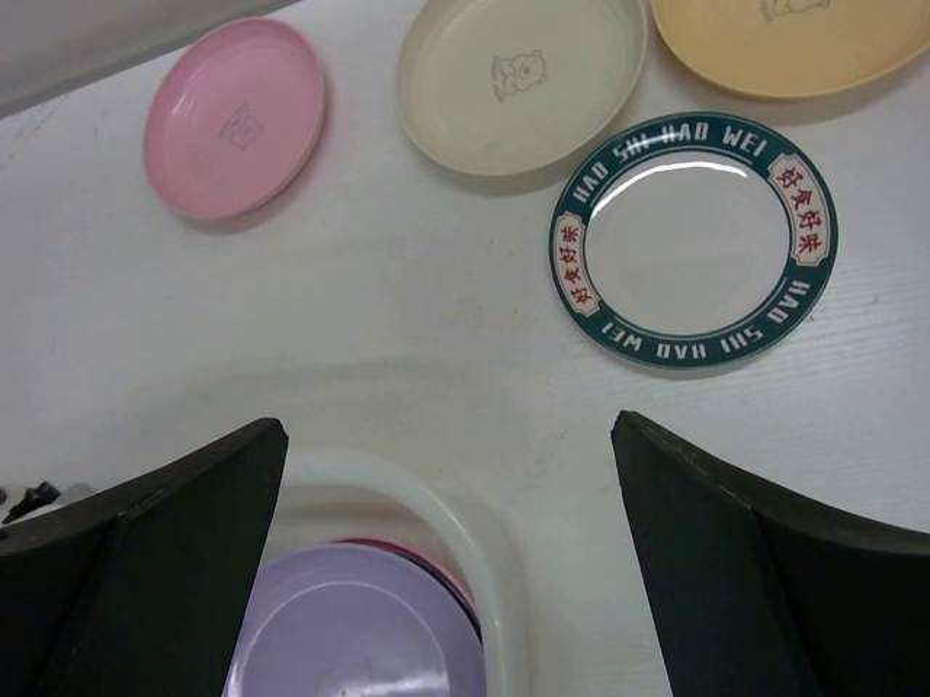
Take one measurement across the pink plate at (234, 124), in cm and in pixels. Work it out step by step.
True size ≈ 19.7 cm
Edge pixels: (175, 210), (294, 31)
Apparent size = √((294 − 175)² + (210 − 31)²) = 215 px
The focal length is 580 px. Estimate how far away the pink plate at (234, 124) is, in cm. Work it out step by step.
Distance = focal length × true size ÷ apparent size = 580 × 19.7 ÷ 215 = 53.1 cm
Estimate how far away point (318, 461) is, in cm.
28.8
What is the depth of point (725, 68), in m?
0.40
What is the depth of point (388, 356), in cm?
45.1
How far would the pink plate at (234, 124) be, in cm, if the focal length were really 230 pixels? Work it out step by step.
Distance = focal length × true size ÷ apparent size = 230 × 19.7 ÷ 215 = 21.1 cm
